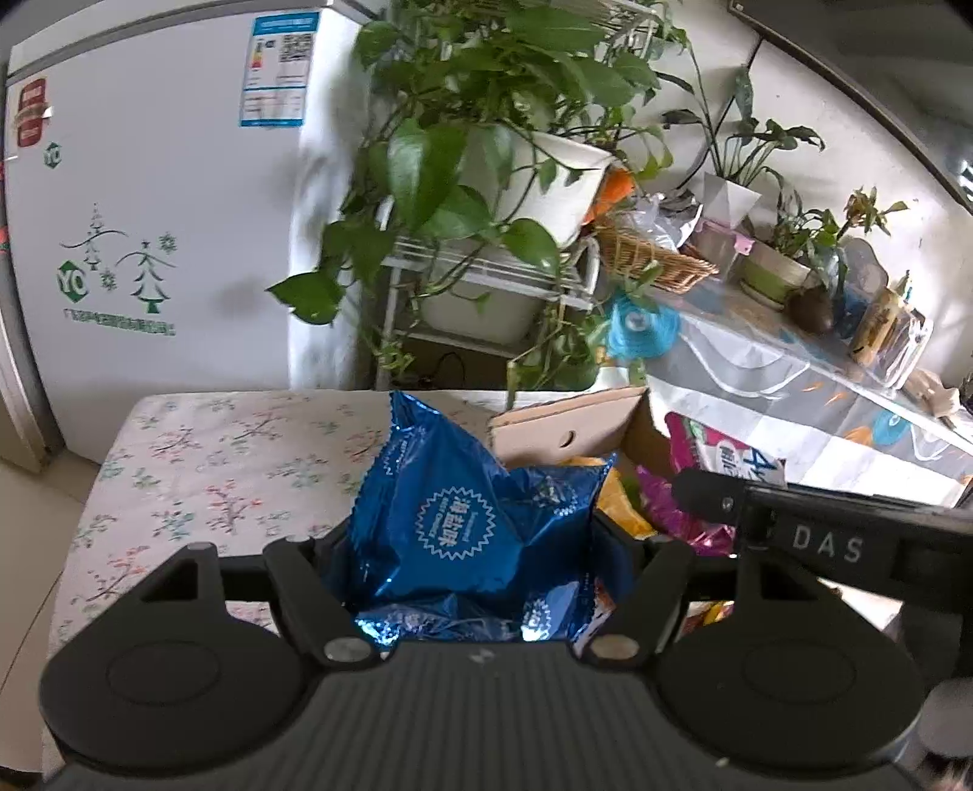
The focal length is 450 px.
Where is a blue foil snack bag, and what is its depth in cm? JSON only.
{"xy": [441, 522], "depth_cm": 11.9}
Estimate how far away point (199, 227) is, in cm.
35.4
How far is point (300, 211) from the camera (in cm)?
36.3
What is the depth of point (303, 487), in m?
0.367
